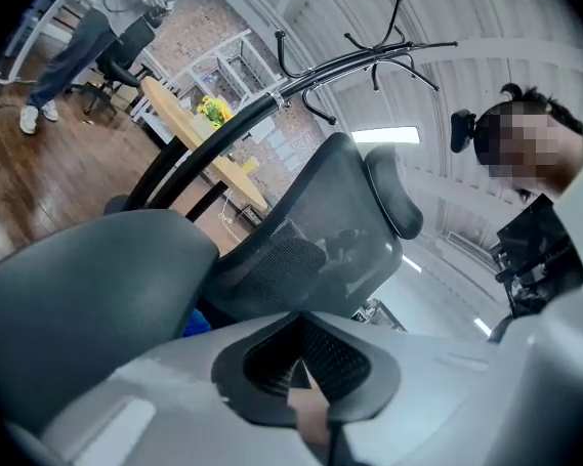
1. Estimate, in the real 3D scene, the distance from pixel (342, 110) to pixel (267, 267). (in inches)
118.0 inches
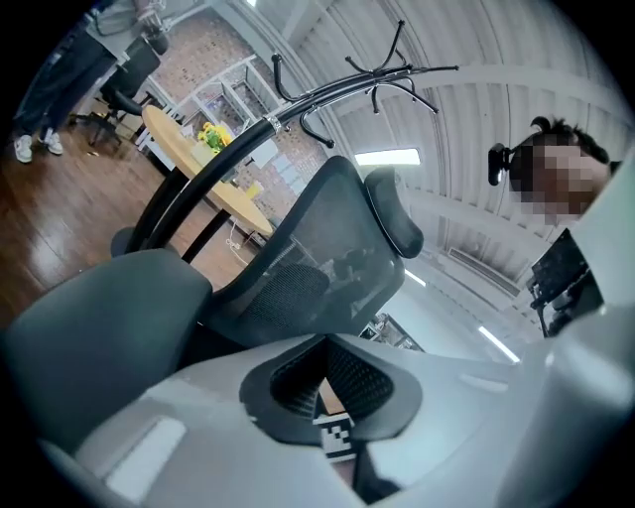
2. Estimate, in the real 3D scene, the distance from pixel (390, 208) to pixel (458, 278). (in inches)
106.8 inches
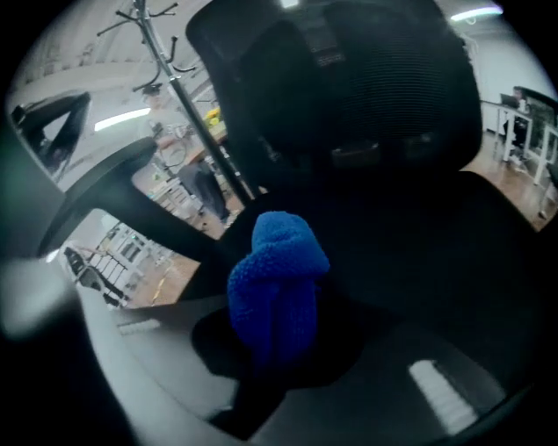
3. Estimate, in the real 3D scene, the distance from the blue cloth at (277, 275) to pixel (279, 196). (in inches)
8.8 inches
